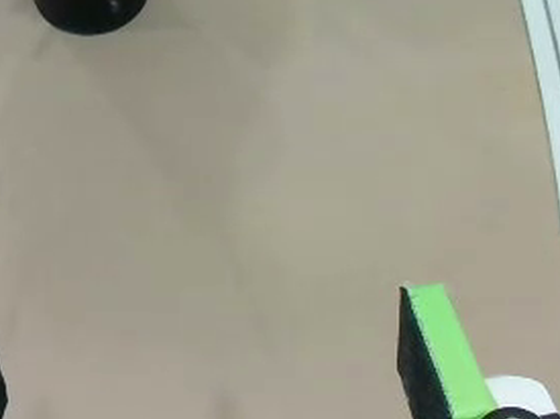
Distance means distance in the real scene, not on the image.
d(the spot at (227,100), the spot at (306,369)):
179 millimeters
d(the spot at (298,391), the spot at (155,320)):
93 millimeters
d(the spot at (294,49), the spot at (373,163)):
96 millimeters
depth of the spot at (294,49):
495 millimeters
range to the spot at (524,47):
526 millimeters
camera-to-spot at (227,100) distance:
476 millimeters
